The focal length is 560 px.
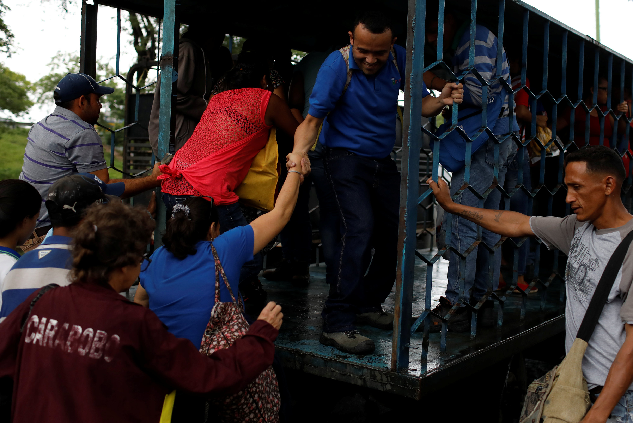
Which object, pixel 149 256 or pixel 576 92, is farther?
pixel 576 92

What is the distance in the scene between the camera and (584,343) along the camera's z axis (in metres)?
2.03

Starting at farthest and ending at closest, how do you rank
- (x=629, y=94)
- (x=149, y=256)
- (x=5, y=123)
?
(x=5, y=123) → (x=629, y=94) → (x=149, y=256)

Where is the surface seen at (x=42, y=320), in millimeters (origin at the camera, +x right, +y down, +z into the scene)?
(-731, 289, 1481)

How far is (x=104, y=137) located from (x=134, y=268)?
23061mm

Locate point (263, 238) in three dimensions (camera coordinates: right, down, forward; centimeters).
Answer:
(-23, 11, 240)

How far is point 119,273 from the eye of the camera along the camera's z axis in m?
1.60

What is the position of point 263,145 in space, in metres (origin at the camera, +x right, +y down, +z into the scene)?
(-0.31, -0.38, 3.22)

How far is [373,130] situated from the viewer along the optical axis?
9.60 feet

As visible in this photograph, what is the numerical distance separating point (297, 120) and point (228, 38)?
13.0 feet

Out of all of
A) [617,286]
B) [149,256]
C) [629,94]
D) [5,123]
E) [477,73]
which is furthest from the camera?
[5,123]

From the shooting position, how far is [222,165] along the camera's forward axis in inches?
119

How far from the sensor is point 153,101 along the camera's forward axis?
3432 millimetres

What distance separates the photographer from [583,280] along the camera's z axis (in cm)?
218

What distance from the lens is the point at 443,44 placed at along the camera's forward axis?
3240mm

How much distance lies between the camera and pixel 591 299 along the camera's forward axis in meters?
2.07

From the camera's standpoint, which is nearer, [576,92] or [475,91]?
[475,91]

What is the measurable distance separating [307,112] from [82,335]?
2241 millimetres

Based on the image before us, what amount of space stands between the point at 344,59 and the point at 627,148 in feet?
9.54

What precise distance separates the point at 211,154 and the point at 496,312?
6.50 feet

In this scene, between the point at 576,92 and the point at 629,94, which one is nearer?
the point at 629,94

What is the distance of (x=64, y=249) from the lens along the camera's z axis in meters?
1.97

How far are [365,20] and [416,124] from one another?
641 mm
